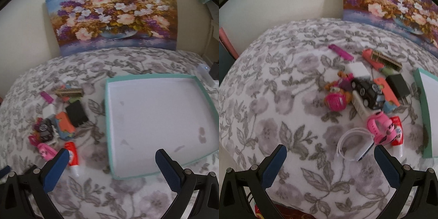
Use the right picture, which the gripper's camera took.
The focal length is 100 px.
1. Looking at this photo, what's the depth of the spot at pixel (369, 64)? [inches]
About 9.0 in.
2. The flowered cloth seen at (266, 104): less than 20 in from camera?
yep
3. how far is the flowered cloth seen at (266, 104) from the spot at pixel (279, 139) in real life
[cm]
Around 9.2 cm.
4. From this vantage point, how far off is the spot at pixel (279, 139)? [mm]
The spot at pixel (279, 139) sits about 178 mm away.
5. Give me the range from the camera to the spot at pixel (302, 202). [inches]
The spot at pixel (302, 202) sits about 5.0 in away.
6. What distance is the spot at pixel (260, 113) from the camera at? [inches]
About 8.0 in.
